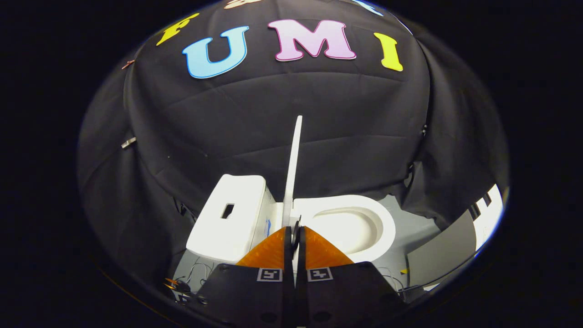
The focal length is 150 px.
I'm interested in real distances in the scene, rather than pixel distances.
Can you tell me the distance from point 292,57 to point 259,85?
20.7cm

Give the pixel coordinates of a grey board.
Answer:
[444,248]

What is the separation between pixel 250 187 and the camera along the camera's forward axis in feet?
1.690

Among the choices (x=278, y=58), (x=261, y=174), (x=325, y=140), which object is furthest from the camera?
(x=261, y=174)

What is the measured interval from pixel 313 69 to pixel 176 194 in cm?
136.2

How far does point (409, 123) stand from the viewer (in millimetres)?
708

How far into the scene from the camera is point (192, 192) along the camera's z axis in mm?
912

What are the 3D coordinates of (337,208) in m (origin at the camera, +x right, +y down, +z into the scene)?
(0.187, 0.216, 0.612)

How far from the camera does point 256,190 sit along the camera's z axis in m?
0.500

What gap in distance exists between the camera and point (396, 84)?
1.754 feet

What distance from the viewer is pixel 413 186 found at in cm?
102.9

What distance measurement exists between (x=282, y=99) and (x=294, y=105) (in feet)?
0.214

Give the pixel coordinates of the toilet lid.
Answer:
[294, 168]

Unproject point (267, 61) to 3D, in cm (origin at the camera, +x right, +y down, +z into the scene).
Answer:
(-12.0, -50.5, 45.0)

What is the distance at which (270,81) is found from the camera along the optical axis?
52.0cm

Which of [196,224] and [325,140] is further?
[325,140]

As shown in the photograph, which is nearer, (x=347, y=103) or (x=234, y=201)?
(x=234, y=201)

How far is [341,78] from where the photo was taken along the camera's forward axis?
529 millimetres

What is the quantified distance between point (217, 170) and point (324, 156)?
646 millimetres
